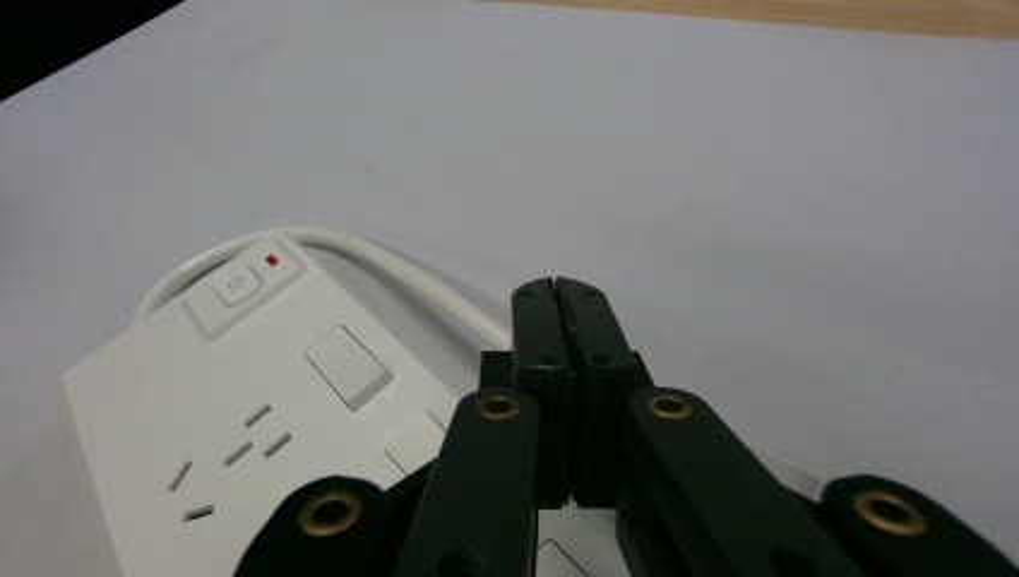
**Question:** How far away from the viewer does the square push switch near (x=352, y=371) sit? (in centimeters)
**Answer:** Depth: 14.5cm.

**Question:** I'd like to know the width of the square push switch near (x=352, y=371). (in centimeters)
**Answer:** Just about 1.3cm.

